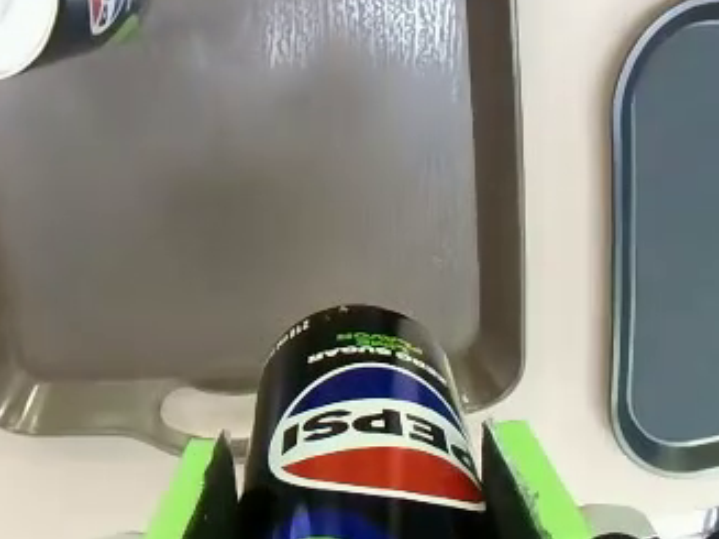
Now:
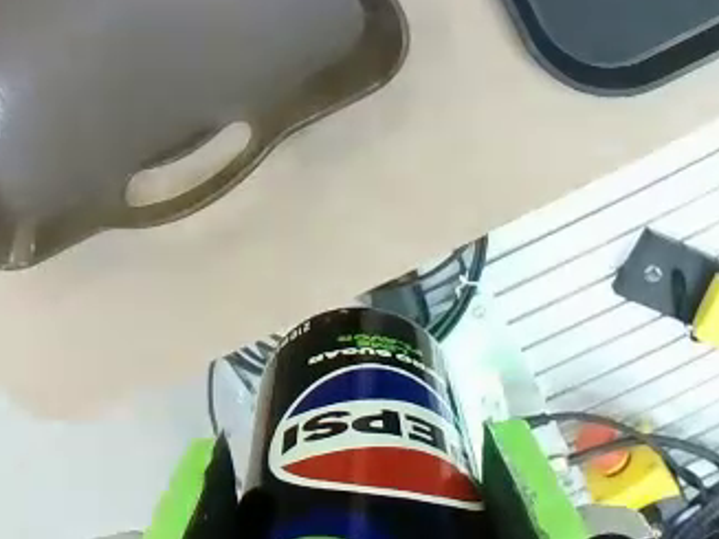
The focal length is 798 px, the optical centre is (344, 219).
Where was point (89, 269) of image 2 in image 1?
[85, 449]
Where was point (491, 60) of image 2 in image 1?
[568, 409]
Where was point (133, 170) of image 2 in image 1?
[178, 383]
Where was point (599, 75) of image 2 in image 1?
[659, 453]
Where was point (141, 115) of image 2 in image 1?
[213, 339]
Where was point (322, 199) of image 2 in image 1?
hidden
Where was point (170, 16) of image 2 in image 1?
[289, 260]
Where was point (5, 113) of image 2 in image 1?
[63, 272]
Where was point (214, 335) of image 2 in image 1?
out of view
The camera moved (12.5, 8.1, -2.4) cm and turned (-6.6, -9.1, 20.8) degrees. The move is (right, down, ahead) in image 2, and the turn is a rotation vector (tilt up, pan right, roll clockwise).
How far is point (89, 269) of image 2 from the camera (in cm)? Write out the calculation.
Same point in image 1: (85, 449)
Lens distortion: too large to triangulate
Estimated depth ≈ 47.1 cm
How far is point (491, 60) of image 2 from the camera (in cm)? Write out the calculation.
Same point in image 1: (568, 409)
Lens distortion: too large to triangulate
Estimated depth ≈ 41.4 cm
